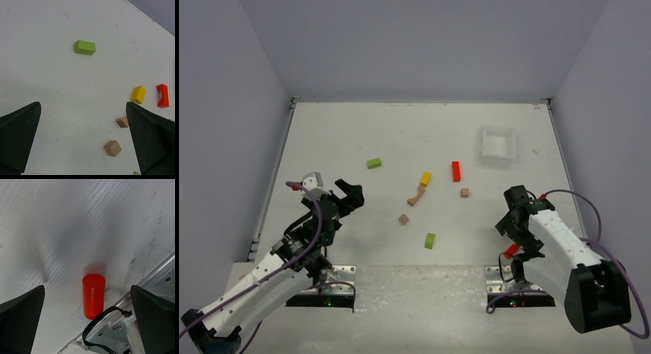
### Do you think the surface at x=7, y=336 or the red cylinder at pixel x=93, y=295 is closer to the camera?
surface at x=7, y=336

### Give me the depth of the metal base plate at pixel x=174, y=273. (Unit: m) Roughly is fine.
0.14

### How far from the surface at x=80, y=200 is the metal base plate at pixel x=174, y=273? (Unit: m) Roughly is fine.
0.11

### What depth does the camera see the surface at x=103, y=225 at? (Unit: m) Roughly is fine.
0.12

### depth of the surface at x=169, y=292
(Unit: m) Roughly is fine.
0.13

